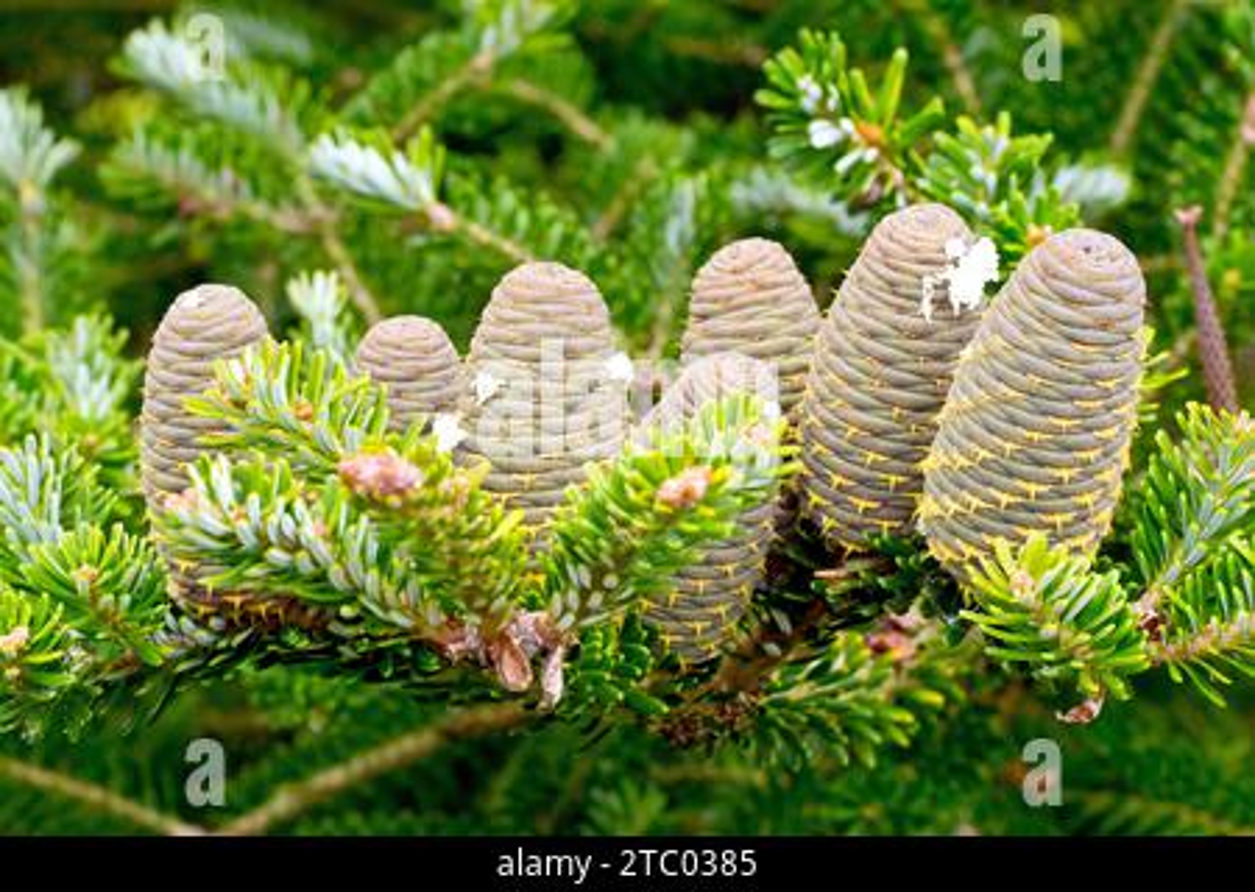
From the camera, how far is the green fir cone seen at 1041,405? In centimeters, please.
42.8 centimeters

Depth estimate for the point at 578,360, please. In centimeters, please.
44.0 centimeters

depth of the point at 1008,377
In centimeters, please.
42.8 centimeters

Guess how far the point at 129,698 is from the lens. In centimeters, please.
46.3 centimeters

